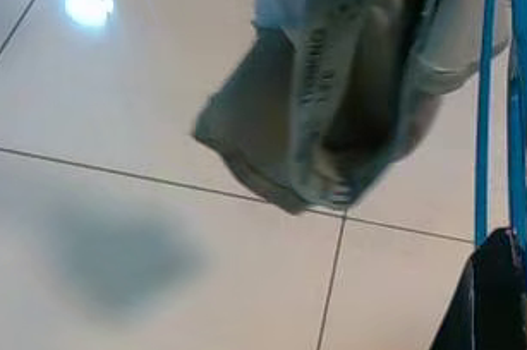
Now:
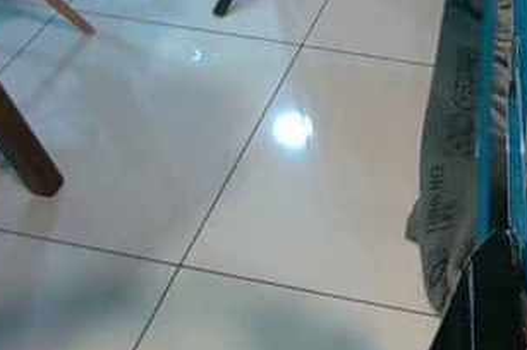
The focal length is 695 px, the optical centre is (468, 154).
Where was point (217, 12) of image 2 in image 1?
out of view
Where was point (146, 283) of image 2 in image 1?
out of view
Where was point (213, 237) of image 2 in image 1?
out of view
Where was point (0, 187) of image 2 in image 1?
out of view
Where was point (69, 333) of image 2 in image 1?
out of view
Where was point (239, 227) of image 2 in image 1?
[22, 98]
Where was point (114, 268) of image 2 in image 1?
out of view
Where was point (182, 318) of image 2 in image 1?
out of view
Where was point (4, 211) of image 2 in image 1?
out of view
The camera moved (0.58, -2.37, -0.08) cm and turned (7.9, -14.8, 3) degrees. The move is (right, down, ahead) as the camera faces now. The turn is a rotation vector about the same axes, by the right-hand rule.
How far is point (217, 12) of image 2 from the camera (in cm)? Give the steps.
In image 1: out of view, so can't triangulate
Estimated depth ≈ 139.0 cm
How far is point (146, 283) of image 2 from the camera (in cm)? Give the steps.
In image 1: out of view, so can't triangulate
Estimated depth ≈ 100.1 cm
